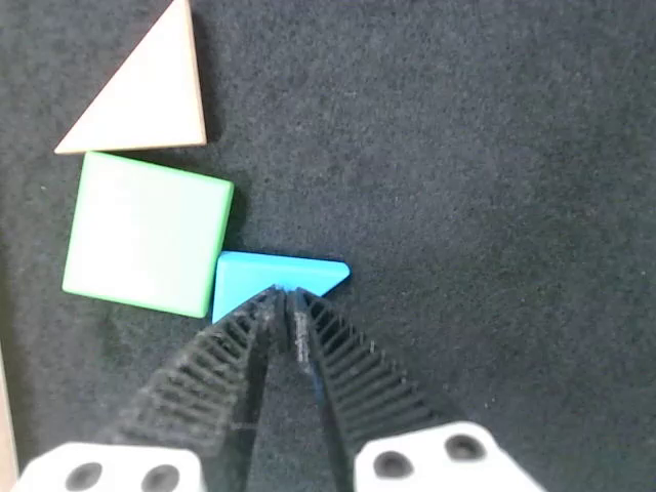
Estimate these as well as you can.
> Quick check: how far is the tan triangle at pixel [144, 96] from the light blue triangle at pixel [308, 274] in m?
0.061
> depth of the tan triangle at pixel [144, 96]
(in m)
0.117
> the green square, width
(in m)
0.037
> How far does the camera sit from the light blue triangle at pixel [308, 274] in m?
0.126
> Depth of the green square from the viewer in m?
0.117
